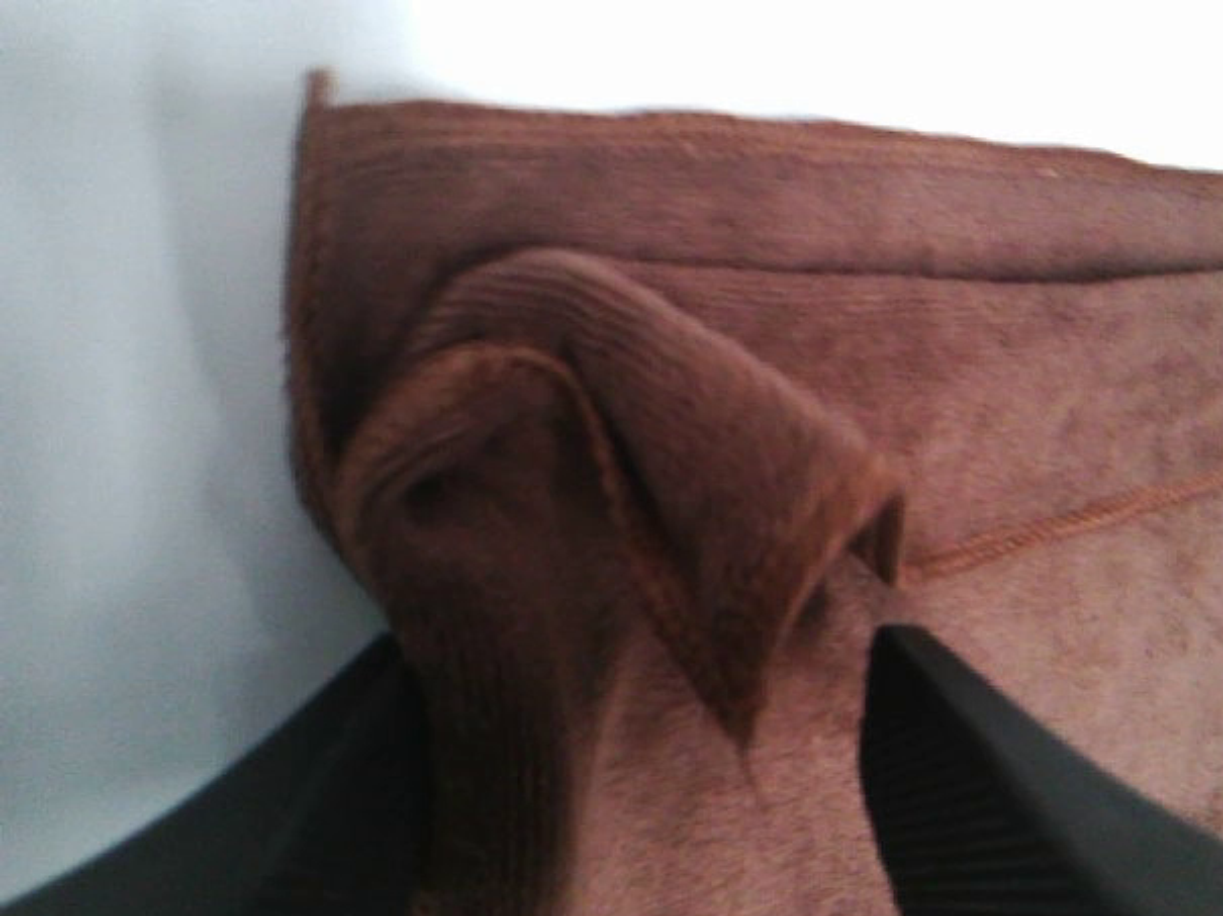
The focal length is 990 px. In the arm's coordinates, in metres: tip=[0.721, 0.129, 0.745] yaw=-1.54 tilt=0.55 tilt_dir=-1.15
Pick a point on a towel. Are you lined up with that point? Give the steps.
Towel: at (668, 488)
Going straight down, the gripper lands at: (616, 684)
Gap right in the picture ≈ 0.002 m
Gap up in the picture ≈ 0.027 m
Picture right, in the arm's axes = (cos(yaw), sin(yaw)) = (cos(-1.54), sin(-1.54)) = (0.031, -1.000)
Picture up, in the arm's axes = (-sin(yaw), cos(yaw)) = (1.000, 0.031)
Move = gap right · picture right + gap up · picture up = 0.002 · (0.031, -1.000) + 0.027 · (1.000, 0.031) = (0.027, -0.001) m
Goal = tip + move = (0.721, 0.129) + (0.027, -0.001) = (0.748, 0.128) m
Distance to move = √(0.027² + (-0.001)²) = 0.027 m
Lined up (within 0.02 m)? 0.027 ≥ 0.02, so no
